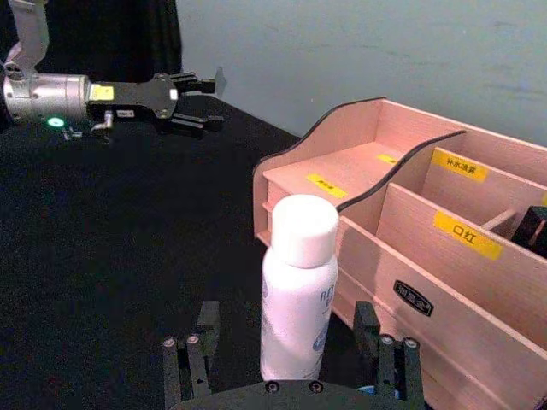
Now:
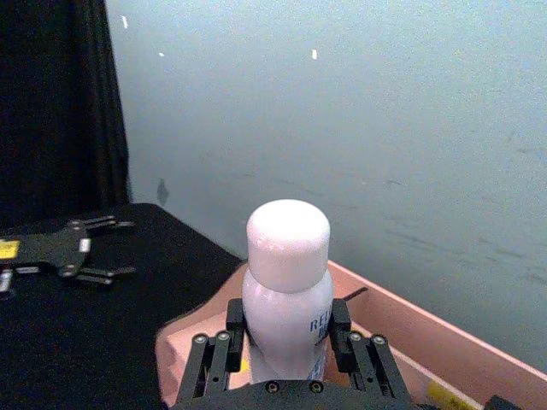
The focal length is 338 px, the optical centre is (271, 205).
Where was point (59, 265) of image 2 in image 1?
[154, 109]
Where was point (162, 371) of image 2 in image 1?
[257, 205]
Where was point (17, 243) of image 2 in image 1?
[112, 88]
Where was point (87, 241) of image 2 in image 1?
[175, 91]
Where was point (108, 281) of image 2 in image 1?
[201, 126]
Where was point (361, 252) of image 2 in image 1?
[448, 114]
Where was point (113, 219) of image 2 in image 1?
[194, 76]
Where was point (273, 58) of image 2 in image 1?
out of view
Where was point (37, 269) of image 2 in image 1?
[132, 113]
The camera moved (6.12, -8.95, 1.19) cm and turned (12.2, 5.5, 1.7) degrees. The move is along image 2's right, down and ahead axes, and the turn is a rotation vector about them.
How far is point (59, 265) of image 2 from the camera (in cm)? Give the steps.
Match in image 1: (154, 109)
Lens distortion: small
Corrected for the turn = (154, 109) rotated by (-12.2, -5.5, -1.7) degrees = (119, 185)
Disparity in y = 185 - 265 = -80 px
Pixels from centre = 185 - 205 = -20 px
Depth = (focal length · move down - pixels from centre · move ahead) / disparity = (338 · (-8.95) - (-20) · 1.19) / (-80) = (-3025.1 - (-23.8)) / (-80) = -3001.3 / (-80) = 37.5 cm
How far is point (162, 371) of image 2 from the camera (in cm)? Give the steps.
Match in image 1: (257, 205)
Lens distortion: small
Corrected for the turn = (257, 205) rotated by (-12.2, -5.5, -1.7) degrees = (225, 279)
Disparity in y = 279 - 371 = -92 px
Pixels from centre = 279 - 205 = 74 px
Depth = (focal length · move down - pixels from centre · move ahead) / disparity = (338 · (-8.95) - 74 · 1.19) / (-92) = (-3025.1 - 88.06) / (-92) = -3113.16 / (-92) = 33.8 cm
